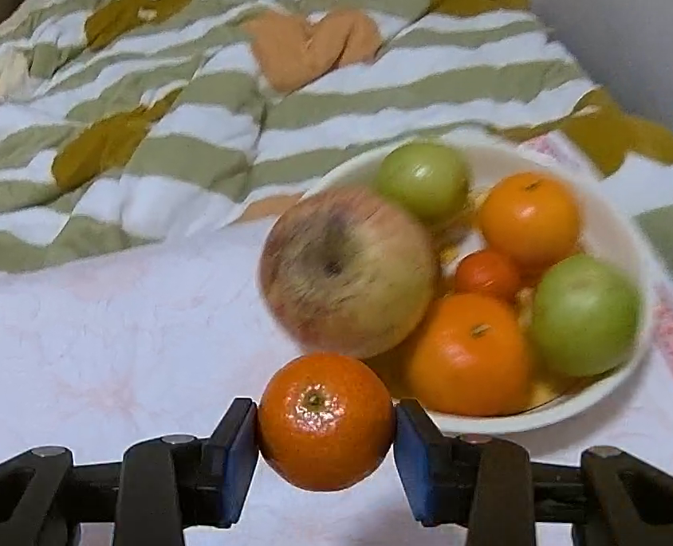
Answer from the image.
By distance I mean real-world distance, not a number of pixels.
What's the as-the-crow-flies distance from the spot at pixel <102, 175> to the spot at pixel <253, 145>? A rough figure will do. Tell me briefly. Close to 194 mm.
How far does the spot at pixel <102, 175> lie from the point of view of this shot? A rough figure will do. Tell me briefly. About 665 mm from the camera.
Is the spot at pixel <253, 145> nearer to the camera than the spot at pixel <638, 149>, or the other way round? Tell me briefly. The spot at pixel <638, 149>.
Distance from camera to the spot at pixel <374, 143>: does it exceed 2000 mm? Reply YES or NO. NO
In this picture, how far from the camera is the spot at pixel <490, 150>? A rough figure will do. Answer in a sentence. That's 357 mm.
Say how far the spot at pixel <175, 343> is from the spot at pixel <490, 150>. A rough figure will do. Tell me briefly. Looks like 220 mm.
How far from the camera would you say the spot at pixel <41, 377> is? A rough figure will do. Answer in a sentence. It's about 304 mm away.
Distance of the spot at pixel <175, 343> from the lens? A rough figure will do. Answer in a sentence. Its depth is about 315 mm.
